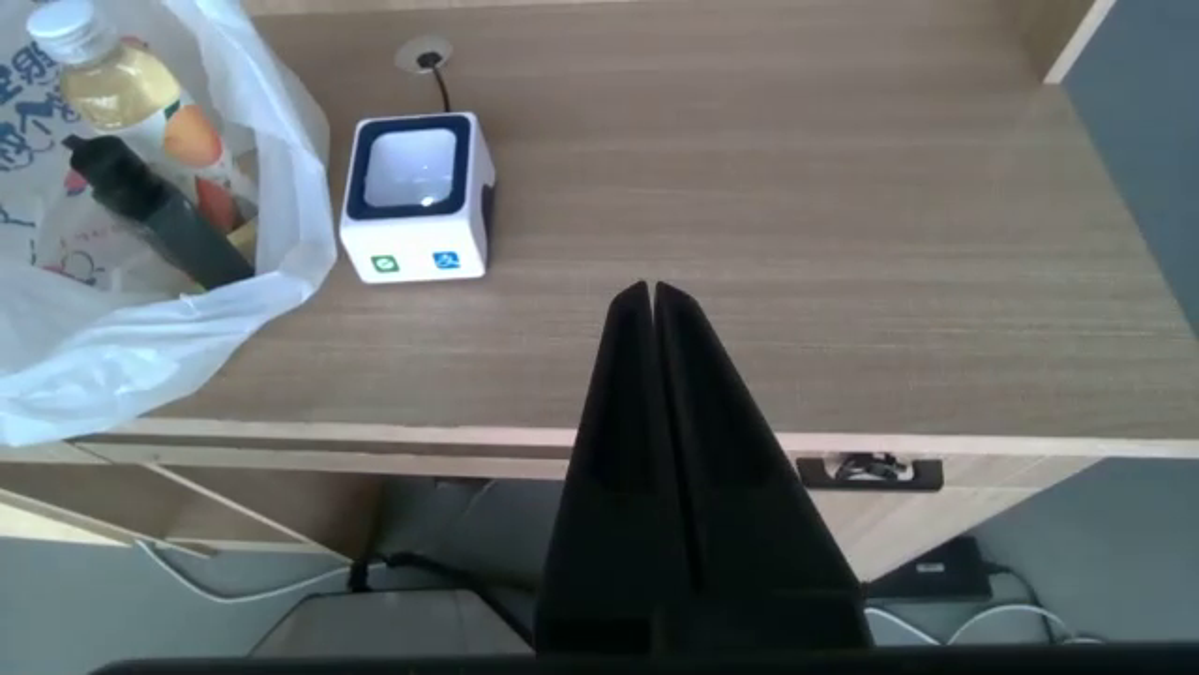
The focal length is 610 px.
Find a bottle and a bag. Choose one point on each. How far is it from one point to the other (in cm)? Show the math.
Bottle: pixel (132, 190), depth: about 37.3 cm
Bag: pixel (109, 353), depth: about 34.0 cm
Gap across the image: about 10.1 cm
Depth gap = 37.3 - 34.0 = 3.3 cm
Straight-line distance = sqrt(gap across the image^2 + depth gap^2) = sqrt(10.1^2 + 3.3^2) = 10.6 cm
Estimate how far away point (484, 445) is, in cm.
43.4
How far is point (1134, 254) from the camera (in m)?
0.447
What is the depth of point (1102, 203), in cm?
47.3
